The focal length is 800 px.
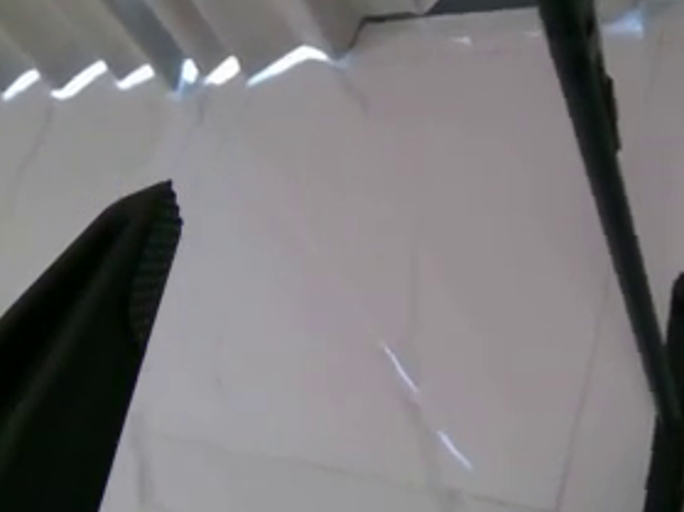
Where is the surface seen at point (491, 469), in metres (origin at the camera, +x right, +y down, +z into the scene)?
(0.175, 0.247, 0.915)

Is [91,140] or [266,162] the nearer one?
[266,162]

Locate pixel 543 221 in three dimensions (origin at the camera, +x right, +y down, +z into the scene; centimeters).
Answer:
(28.8, -4.9, 110.9)

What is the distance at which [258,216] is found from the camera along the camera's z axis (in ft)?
4.472

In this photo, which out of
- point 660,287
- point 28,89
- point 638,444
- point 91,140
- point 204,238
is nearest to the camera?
point 638,444

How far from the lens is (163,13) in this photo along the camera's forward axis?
5.318 feet

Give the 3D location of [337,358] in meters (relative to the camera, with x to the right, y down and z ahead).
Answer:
(-0.003, 0.142, 1.109)

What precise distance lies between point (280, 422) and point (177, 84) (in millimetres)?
921

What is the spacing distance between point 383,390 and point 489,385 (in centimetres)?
14.2

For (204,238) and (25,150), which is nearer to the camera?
(204,238)

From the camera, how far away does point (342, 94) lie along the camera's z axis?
148.3 centimetres

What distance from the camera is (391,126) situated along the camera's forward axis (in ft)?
4.496

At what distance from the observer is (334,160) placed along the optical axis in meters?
1.375

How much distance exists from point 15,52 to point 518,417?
1585mm

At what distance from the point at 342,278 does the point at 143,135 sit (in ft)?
2.226

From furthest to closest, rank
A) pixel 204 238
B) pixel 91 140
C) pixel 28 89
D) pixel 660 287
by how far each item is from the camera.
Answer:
pixel 28 89, pixel 91 140, pixel 204 238, pixel 660 287

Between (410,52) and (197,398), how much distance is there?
0.739 metres

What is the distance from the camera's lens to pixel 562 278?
40.82 inches

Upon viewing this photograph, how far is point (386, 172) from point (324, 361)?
0.352m

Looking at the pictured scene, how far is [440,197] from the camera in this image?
48.05 inches

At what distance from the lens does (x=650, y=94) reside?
3.839 ft

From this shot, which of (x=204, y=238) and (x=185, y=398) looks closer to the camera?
(x=185, y=398)

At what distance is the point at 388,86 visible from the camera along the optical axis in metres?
1.441
